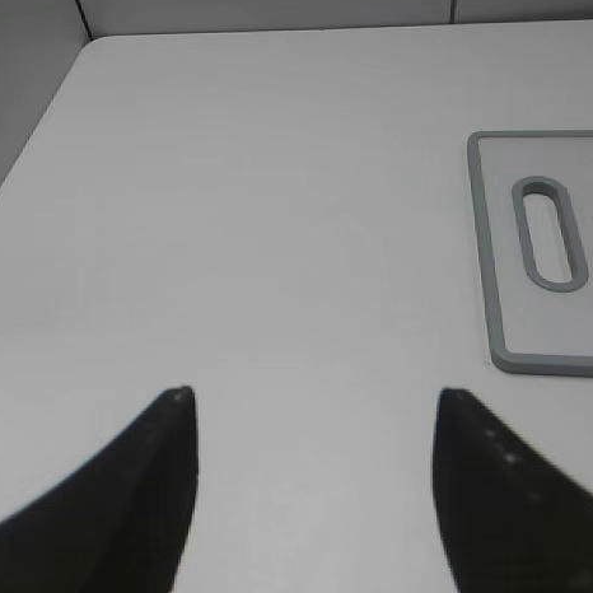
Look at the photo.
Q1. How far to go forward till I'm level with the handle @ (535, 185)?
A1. 36.9 centimetres

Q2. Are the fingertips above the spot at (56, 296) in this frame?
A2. No

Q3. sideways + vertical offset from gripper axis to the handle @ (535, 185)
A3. Right 17.3 centimetres, down 3.5 centimetres

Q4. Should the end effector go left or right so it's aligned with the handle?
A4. Right

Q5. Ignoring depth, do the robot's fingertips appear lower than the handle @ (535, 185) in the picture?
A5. Yes

